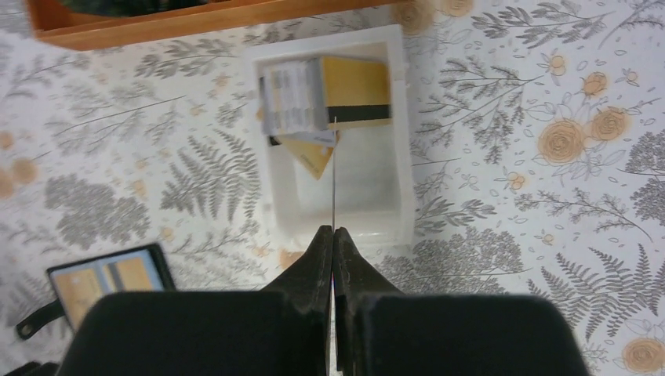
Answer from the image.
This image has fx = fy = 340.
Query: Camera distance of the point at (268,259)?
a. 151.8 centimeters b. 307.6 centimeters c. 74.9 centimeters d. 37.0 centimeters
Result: d. 37.0 centimeters
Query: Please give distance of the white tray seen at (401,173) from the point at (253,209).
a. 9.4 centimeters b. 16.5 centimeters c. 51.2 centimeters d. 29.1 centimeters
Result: b. 16.5 centimeters
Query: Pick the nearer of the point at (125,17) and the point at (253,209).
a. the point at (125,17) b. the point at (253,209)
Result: a. the point at (125,17)
